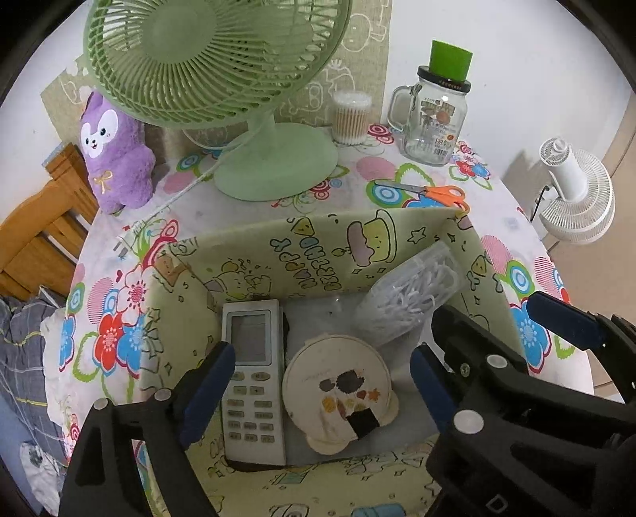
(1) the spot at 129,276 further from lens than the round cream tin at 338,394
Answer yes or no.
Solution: yes
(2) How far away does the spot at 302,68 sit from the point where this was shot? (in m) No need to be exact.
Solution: 0.13 m
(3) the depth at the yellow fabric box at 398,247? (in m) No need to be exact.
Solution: 0.15 m
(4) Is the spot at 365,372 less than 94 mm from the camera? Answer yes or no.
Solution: no
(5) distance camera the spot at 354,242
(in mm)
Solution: 145 mm
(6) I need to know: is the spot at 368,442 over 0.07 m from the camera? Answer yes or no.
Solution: yes
